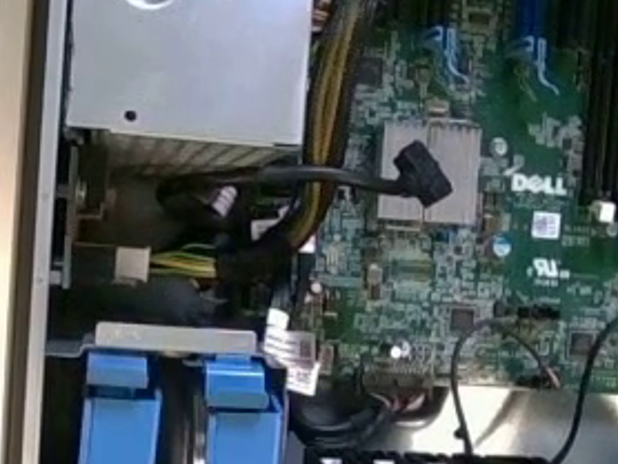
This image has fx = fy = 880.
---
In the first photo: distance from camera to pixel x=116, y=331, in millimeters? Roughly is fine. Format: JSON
{"answer_mm": 234}
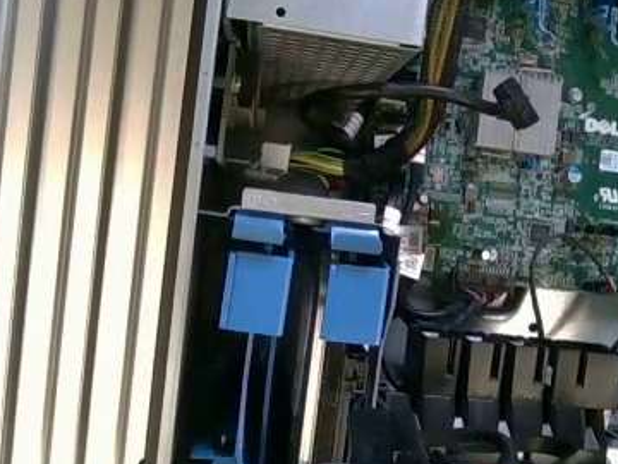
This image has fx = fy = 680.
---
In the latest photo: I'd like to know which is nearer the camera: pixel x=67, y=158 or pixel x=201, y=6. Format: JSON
{"answer": "pixel x=201, y=6"}
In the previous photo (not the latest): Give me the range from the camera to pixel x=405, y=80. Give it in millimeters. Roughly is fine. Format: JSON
{"answer_mm": 399}
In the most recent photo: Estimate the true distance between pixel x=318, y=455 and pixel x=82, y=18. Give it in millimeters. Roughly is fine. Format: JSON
{"answer_mm": 266}
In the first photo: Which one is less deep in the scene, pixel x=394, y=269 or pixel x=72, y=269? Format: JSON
{"answer": "pixel x=72, y=269"}
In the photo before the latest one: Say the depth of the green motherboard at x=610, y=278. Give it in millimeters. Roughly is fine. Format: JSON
{"answer_mm": 423}
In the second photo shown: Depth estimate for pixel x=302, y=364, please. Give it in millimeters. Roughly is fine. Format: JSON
{"answer_mm": 240}
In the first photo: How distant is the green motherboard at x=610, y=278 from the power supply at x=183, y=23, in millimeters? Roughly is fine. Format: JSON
{"answer_mm": 270}
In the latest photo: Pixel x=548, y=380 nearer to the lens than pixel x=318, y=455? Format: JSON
{"answer": false}
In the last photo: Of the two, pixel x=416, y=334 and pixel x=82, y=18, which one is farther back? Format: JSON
{"answer": "pixel x=82, y=18"}
